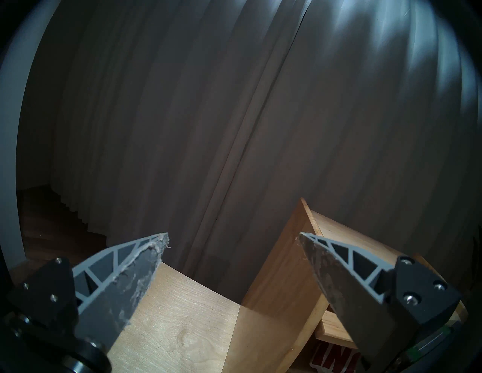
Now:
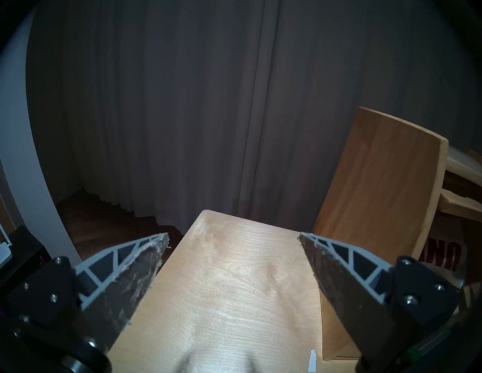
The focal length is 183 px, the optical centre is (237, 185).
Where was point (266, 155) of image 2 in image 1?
[229, 208]
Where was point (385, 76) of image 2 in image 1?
[354, 163]
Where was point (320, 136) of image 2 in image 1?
[282, 204]
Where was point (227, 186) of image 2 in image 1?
[185, 227]
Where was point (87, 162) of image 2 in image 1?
[61, 161]
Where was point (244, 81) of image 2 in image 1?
[225, 137]
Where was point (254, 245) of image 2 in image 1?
[177, 302]
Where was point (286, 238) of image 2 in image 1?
[212, 303]
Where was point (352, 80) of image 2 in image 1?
[321, 162]
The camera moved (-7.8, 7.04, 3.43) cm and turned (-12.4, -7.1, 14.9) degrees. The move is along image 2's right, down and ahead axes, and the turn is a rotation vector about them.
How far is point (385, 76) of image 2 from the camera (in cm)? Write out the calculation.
In image 1: (354, 163)
Lens distortion: too large to triangulate
Depth ≈ 74.3 cm
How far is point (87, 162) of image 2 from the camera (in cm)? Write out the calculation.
In image 1: (61, 161)
Lens distortion: too large to triangulate
Depth ≈ 150.0 cm
